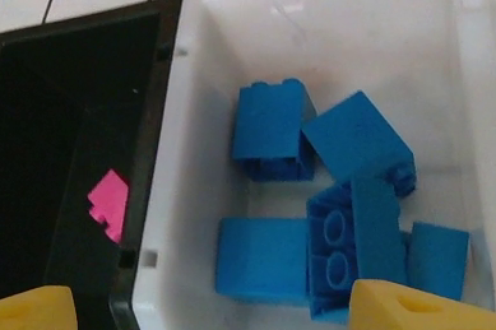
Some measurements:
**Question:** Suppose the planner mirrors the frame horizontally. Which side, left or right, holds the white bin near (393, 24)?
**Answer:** Left.

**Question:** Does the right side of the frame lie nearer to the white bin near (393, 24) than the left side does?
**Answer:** Yes.

